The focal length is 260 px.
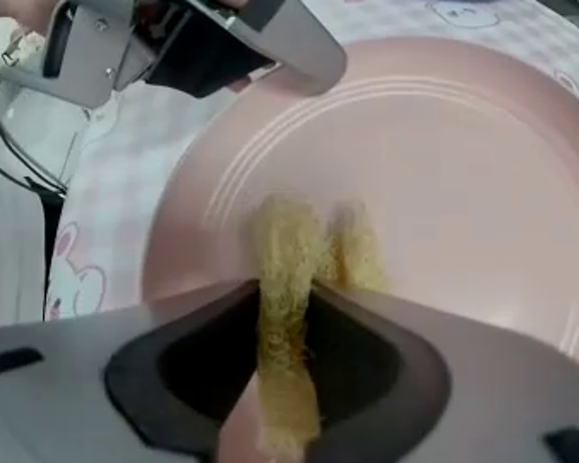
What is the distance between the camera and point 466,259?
12.9cm

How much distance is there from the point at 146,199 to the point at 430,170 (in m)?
0.19

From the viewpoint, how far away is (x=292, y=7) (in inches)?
3.23

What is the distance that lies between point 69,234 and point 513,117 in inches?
12.69

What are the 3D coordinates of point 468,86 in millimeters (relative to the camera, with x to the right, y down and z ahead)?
(112, -80, 120)

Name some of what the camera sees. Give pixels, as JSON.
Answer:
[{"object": "yellow sponge", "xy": [293, 240]}]

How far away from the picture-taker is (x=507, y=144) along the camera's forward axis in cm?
11.6

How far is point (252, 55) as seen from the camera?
0.12 m

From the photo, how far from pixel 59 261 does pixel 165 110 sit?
15.8 centimetres

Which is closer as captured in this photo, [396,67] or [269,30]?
[269,30]

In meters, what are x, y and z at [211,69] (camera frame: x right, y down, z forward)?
(-0.048, -0.096, 0.129)

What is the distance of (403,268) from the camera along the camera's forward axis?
132 mm

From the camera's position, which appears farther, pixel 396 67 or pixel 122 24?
pixel 396 67

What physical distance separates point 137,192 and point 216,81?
103 mm

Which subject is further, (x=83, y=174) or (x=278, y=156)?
(x=83, y=174)

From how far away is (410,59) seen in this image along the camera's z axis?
0.12 metres

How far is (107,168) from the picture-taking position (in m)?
0.19

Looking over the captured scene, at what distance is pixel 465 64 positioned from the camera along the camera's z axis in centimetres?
11.3
